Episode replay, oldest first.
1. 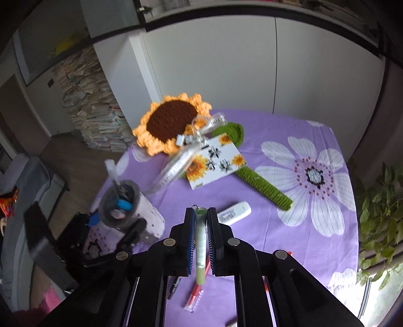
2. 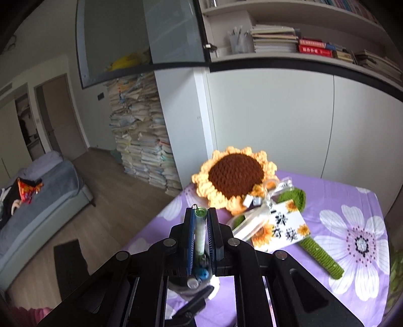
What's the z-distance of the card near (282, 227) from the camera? ~23.7 cm
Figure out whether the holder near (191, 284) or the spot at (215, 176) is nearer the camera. The holder near (191, 284)
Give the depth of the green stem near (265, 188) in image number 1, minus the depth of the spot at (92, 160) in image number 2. -206.0 cm
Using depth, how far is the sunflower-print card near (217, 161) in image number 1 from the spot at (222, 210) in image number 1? ~9.0 cm
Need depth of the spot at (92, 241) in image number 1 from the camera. ~24.6 cm
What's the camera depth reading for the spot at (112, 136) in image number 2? ~205.7 cm
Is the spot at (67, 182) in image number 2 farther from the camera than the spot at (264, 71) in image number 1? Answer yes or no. Yes
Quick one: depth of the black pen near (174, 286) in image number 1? ~18.7 cm
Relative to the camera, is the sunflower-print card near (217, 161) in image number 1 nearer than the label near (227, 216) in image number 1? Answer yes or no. No
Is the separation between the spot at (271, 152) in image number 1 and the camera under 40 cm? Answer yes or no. Yes
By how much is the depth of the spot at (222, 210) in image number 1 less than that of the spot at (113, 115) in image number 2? 94.1 cm
